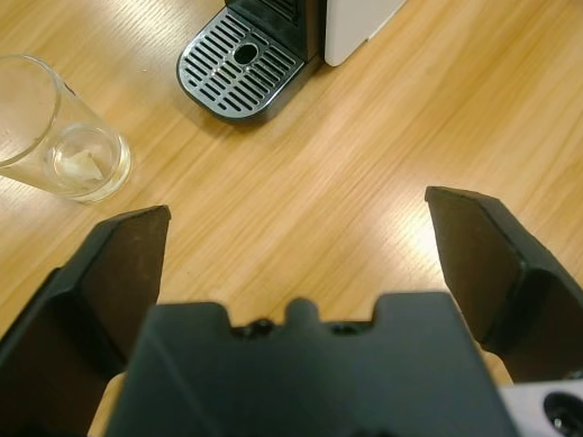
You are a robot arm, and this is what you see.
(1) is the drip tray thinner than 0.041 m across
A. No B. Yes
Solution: A.
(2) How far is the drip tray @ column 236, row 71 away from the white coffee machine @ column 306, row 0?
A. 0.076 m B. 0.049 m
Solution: A.
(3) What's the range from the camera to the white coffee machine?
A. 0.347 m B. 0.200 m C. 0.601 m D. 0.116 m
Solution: B.
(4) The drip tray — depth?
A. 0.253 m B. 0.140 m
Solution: A.
